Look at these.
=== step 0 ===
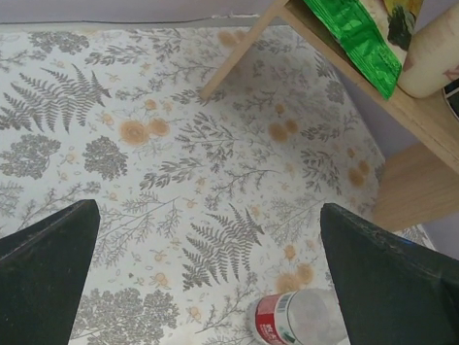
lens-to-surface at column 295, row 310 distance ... 43.4cm
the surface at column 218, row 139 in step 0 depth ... 60.3cm
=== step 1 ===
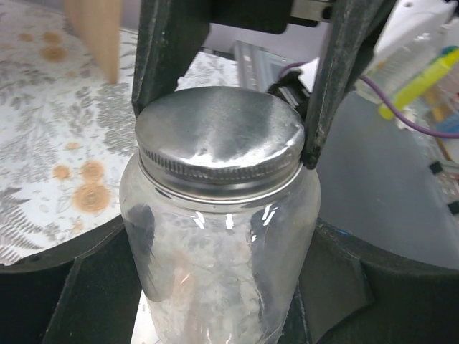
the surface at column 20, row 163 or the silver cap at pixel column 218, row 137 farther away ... the surface at column 20, row 163
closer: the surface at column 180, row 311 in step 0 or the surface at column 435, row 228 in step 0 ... the surface at column 180, row 311 in step 0
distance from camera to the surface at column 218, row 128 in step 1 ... 8.0cm
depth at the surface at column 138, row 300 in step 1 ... 12.3cm
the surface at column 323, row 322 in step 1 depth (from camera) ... 9.8cm
